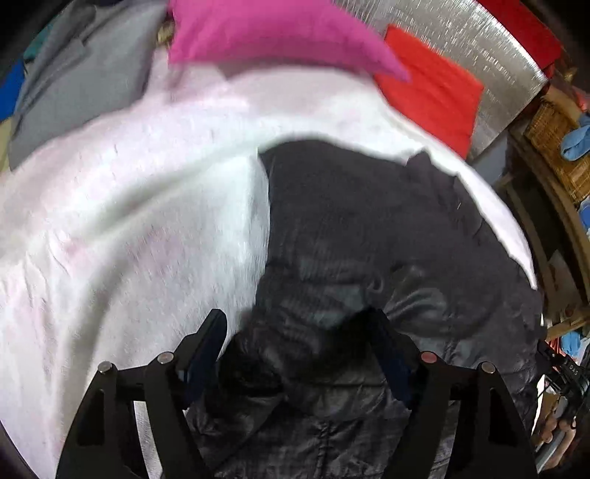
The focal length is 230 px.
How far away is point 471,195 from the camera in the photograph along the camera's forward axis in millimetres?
301

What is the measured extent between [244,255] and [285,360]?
3.26 inches

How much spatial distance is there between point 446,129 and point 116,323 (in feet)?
2.59

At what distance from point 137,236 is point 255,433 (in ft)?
0.49

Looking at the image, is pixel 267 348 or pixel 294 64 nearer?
pixel 267 348

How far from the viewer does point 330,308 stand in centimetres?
10.4

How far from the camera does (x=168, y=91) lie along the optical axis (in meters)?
0.25

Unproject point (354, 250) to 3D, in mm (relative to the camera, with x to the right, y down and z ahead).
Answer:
(33, -1, 125)

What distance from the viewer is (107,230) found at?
0.414 ft

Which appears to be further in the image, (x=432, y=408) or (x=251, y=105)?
(x=251, y=105)

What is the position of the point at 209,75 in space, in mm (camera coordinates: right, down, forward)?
(-138, -286, 262)

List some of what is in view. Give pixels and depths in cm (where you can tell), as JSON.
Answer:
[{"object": "white embossed bedspread", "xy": [129, 228], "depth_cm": 13.3}, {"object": "pink pillow", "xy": [273, 33]}, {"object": "large black jacket", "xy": [369, 228], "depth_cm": 13.8}, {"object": "wicker basket", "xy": [552, 132]}, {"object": "red cushion", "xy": [435, 88], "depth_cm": 44.6}]

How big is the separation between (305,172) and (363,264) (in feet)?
0.24

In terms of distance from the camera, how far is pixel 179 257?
0.14 meters

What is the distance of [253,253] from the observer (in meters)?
0.16

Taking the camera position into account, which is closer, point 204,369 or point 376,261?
point 204,369

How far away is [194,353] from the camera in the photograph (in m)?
0.07

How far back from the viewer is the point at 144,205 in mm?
146
